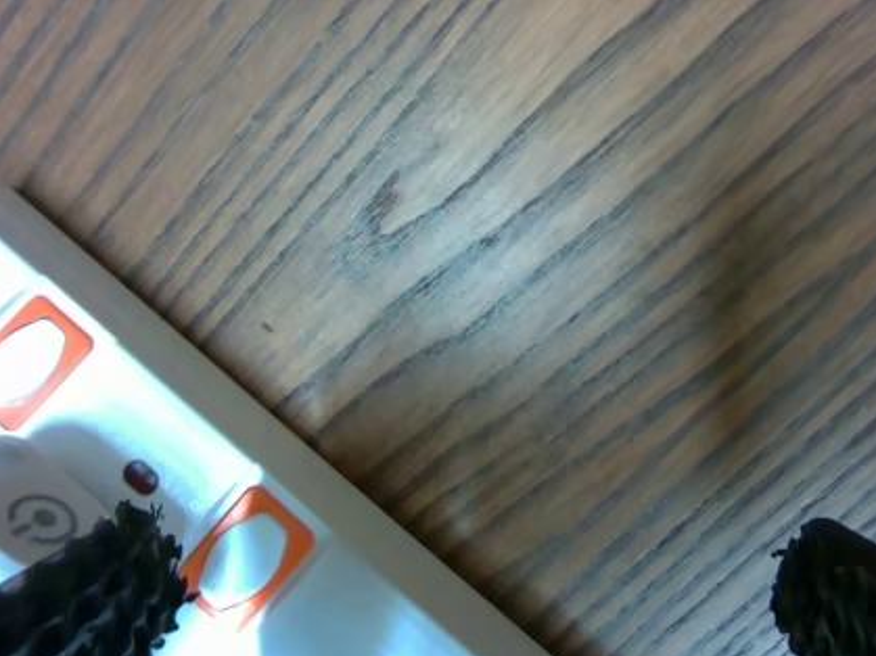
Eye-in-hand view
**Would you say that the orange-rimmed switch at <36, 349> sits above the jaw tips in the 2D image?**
Yes.

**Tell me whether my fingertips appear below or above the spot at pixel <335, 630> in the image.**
In the image, the fingertips are above the spot at pixel <335, 630>.

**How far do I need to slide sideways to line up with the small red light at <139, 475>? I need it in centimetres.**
From here, 6.2 centimetres to the left.

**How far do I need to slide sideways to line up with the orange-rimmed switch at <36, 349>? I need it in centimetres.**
From here, 8.3 centimetres to the left.

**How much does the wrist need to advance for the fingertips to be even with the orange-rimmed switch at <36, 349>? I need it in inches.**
Something like 1.4 inches.

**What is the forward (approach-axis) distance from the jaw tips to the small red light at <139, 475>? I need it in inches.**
The small red light at <139, 475>: 0.9 inches.

